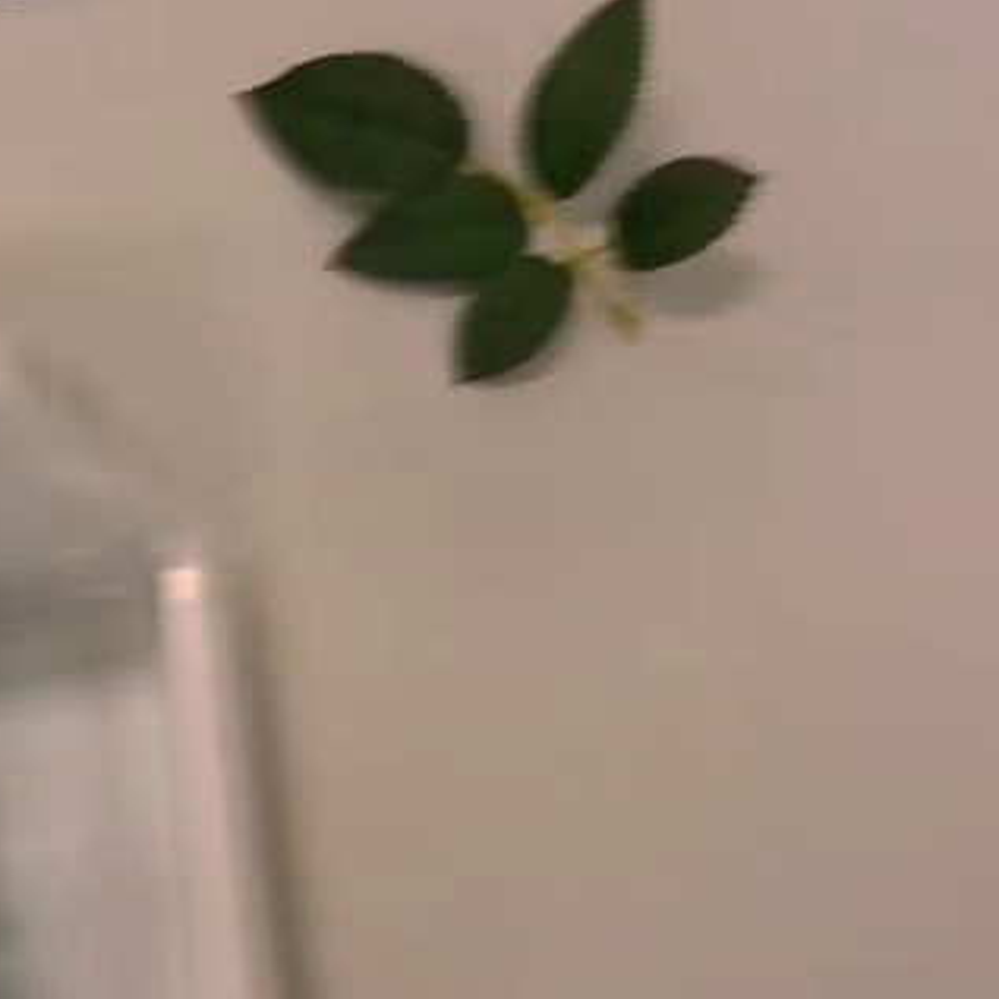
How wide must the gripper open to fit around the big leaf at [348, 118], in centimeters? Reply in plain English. The big leaf at [348, 118] is approximately 5.2 cm in width.
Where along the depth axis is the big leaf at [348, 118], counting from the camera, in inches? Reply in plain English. Measured from the camera, the big leaf at [348, 118] is 14.6 in away.
